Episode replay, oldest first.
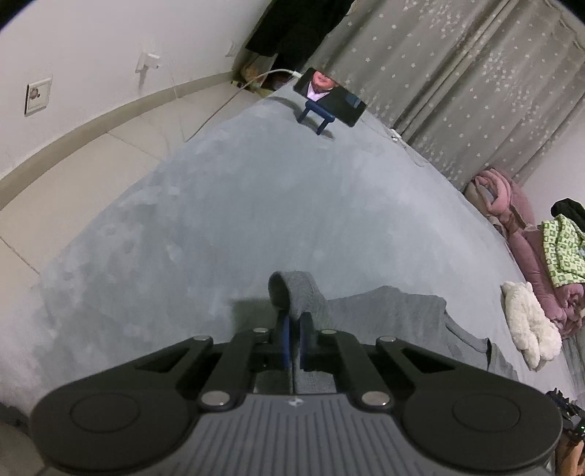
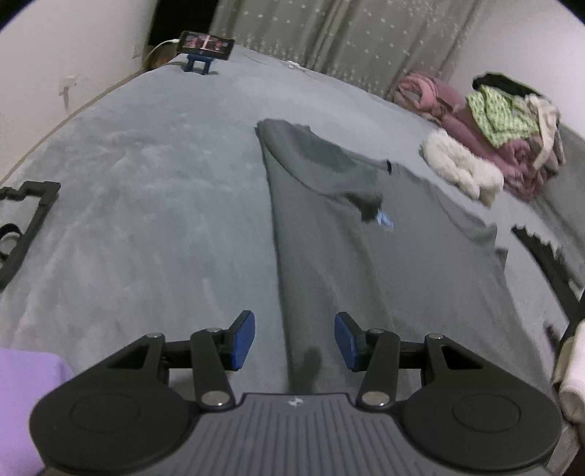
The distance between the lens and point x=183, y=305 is 17.0 cm.
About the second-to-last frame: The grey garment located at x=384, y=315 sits 27.1 cm from the camera.
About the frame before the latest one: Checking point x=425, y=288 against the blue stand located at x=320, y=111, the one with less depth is point x=425, y=288.
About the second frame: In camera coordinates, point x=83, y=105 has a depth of 96.9 cm.
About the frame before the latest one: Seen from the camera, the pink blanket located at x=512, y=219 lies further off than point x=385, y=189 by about 107.1 cm.
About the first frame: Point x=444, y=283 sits 42.9 cm from the camera.
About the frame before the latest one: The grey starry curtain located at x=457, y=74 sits 149.5 cm from the camera.
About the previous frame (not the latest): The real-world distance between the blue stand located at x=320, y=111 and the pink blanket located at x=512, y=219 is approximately 197.1 cm.
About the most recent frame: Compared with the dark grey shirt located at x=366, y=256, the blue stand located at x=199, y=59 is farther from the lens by 32.1 cm.
